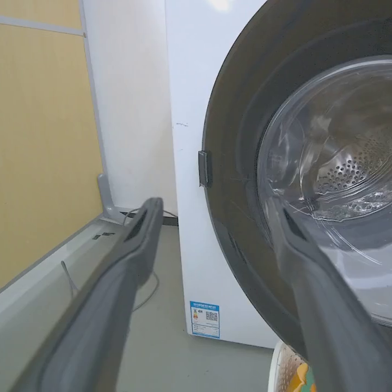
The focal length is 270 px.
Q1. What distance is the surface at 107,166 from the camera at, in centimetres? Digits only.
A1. 117.4

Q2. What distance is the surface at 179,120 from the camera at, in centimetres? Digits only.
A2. 44.3

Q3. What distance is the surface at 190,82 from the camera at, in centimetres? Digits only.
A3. 41.4

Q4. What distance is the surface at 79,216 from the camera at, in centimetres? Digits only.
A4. 107.1

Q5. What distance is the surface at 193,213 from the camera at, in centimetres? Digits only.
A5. 51.2

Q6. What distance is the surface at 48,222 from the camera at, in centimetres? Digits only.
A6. 94.5

